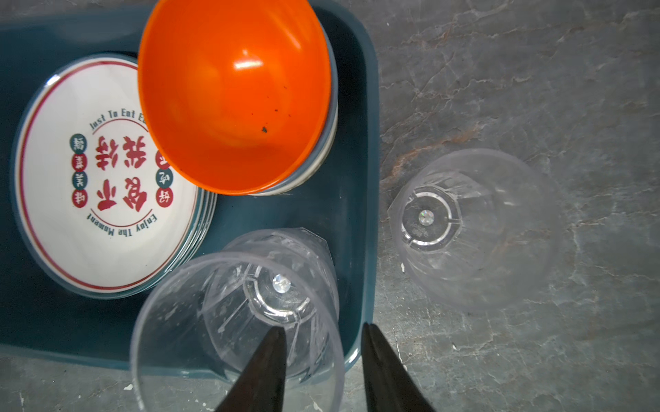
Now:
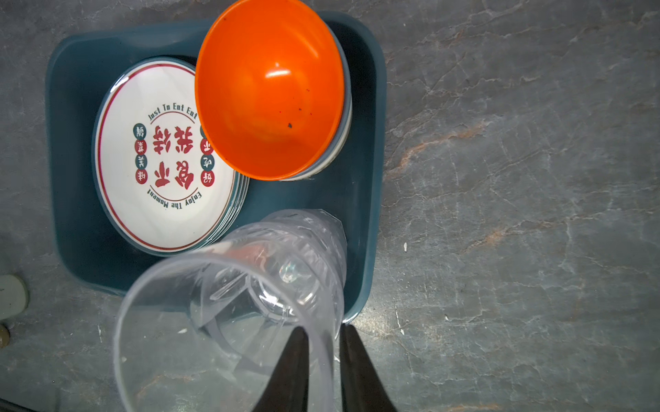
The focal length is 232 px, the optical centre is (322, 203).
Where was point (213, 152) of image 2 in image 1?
[171, 166]
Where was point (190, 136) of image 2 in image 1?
[142, 147]
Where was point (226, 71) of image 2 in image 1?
[181, 60]
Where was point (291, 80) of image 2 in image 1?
[265, 75]
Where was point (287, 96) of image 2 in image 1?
[259, 93]
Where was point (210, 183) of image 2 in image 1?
[168, 203]
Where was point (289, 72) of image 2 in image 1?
[262, 64]
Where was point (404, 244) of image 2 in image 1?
[401, 264]
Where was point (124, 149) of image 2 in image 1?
[57, 165]
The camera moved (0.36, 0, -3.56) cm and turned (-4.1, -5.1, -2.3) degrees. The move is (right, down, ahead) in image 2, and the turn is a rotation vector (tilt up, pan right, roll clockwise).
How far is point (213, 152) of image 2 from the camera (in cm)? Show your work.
In image 1: (171, 166)
Lens distortion: small
With the camera's turn undone = (171, 166) rotated by (4.1, 5.1, 2.3) degrees = (199, 146)
Parallax in x = 199 - 213 = -14 px
Pixels from centre = 199 - 322 = -123 px
Depth = (focal length * move right - pixels from centre * move ahead) / parallax = (232 * 0.36 - (-123) * (-3.56)) / (-14) = (83.52 - 437.88) / (-14) = -354.36 / (-14) = 25.3 cm
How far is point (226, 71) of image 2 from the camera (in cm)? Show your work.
In image 1: (181, 60)
Lens distortion: small, but non-square pixels can throw off triangulation
Depth by eye: about 17.5 cm
